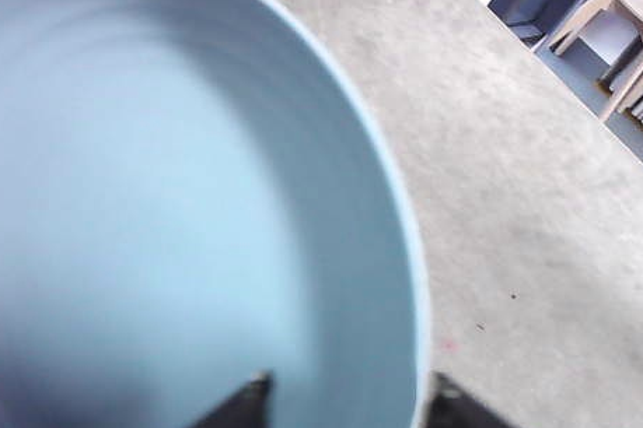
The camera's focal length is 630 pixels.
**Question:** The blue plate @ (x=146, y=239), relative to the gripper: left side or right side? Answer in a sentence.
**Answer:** To grasp the blue plate @ (x=146, y=239), the jaws have to slide left.

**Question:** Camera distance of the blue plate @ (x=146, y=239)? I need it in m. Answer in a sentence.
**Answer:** The camera is separated from the blue plate @ (x=146, y=239) by 0.197 m.

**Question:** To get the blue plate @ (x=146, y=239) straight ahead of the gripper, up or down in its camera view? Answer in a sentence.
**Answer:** To be aimed dead at the blue plate @ (x=146, y=239), I should move in my camera view up.

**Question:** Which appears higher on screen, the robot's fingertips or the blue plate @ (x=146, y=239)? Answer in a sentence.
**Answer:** In the 2D image, the blue plate @ (x=146, y=239) appears higher than the robot's fingertips.

